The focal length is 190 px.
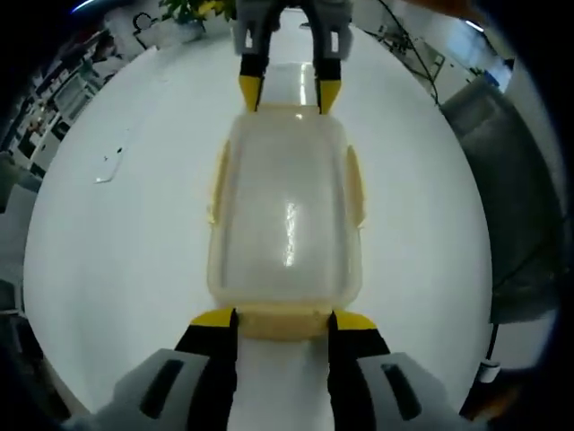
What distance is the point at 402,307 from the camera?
0.462ft

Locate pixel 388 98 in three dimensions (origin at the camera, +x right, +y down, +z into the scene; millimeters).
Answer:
(181, -216, 240)

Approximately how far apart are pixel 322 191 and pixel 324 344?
0.416 feet

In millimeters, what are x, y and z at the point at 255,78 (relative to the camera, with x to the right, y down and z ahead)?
(-27, -129, 132)

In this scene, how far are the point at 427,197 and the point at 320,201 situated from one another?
14.8cm

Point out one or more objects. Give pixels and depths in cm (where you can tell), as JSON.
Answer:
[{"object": "yellow side latch", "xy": [218, 186]}, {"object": "white counter", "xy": [117, 251]}, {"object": "yellow end latch", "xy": [283, 320], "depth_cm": 10.8}, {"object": "clear plastic food container", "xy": [285, 212]}]

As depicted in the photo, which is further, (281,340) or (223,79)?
(223,79)

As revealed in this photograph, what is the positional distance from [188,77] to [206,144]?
0.23m

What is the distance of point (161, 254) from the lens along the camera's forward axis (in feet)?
0.50

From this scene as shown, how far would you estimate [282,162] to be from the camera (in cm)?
15.7

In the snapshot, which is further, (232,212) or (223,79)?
(223,79)

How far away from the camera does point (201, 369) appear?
4.8 centimetres

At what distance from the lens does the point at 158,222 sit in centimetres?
16.3

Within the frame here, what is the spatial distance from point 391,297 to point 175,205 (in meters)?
0.23

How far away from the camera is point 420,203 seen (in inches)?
6.91

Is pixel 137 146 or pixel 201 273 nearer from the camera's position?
pixel 201 273

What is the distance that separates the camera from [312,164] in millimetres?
157

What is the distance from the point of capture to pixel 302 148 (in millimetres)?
163
